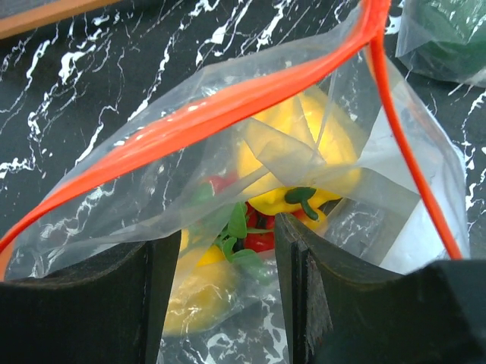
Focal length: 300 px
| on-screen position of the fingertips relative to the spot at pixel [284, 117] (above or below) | below |
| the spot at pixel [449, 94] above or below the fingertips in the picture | above |
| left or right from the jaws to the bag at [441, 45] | right |
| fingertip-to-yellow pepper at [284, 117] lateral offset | right: 34mm |
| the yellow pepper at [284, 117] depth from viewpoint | 184mm |
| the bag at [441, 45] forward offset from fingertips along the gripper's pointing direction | 101mm |
